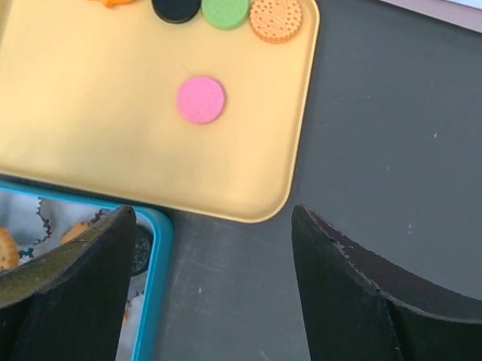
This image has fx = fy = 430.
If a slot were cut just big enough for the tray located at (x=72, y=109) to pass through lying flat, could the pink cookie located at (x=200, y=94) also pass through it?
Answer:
yes
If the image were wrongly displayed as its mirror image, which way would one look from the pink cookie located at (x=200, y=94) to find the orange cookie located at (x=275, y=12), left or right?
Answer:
left
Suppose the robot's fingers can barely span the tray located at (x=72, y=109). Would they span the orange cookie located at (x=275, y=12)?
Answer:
yes
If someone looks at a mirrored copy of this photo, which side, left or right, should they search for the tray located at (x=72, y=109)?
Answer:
right
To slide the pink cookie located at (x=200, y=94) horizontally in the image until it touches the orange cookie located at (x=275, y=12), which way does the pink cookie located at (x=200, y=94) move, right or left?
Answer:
right
